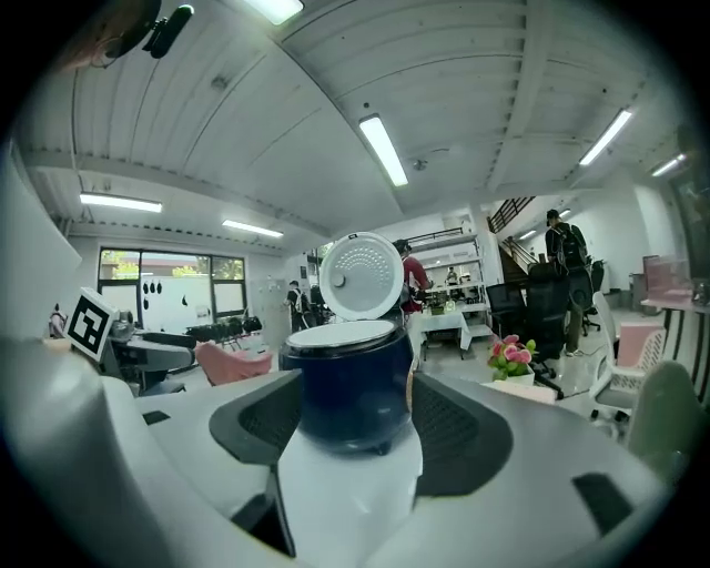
- Compare the point at (x=247, y=204) with the point at (x=392, y=290): which one is closer to the camera? Use a full sentence.
- In the comparison between the point at (x=247, y=204) and the point at (x=392, y=290), the closer to the camera is the point at (x=392, y=290).
- Which is nearer to us in this shot, the point at (x=474, y=198) or the point at (x=221, y=291)? Use a full sentence.
- Checking the point at (x=474, y=198) against the point at (x=221, y=291), the one with less depth is the point at (x=474, y=198).
- Work out which of the point at (x=454, y=336) and the point at (x=247, y=348) is closer to the camera. Use a full sentence.
- Of the point at (x=454, y=336) and the point at (x=247, y=348), the lower depth value goes to the point at (x=454, y=336).
